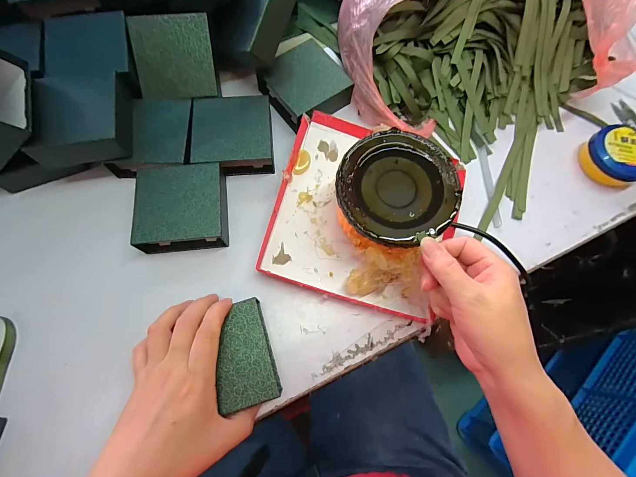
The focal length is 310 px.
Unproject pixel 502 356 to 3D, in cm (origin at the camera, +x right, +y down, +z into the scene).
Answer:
(13.8, 8.9, 24.0)

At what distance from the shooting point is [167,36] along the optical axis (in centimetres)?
35.9

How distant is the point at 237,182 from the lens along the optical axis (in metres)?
0.381

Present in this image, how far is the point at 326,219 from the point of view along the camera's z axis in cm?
36.3

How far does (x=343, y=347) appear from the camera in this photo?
32.9cm

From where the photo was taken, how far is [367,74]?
386 millimetres

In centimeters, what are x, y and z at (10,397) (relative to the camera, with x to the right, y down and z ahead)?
(-45.9, 23.7, 44.6)

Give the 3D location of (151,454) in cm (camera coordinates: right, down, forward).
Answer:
(-11.8, 15.2, 21.5)

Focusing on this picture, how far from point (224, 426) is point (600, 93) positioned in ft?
2.010

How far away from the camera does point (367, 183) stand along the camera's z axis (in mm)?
306

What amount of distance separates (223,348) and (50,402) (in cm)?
46.0

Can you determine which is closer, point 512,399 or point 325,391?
point 512,399

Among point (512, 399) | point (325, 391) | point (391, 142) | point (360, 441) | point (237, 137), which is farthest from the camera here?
point (325, 391)

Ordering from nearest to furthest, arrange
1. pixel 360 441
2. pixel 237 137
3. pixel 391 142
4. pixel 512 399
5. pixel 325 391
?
pixel 512 399 < pixel 391 142 < pixel 237 137 < pixel 360 441 < pixel 325 391

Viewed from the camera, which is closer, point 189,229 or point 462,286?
point 462,286

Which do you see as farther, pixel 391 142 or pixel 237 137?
pixel 237 137

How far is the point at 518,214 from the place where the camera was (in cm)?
38.7

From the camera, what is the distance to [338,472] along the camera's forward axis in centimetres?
37.3

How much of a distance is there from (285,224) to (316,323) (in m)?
0.114

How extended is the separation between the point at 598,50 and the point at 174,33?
0.458 meters

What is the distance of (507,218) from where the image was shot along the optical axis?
15.12 inches

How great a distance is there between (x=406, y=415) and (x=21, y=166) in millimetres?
539

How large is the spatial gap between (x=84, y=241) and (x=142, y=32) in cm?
32.8
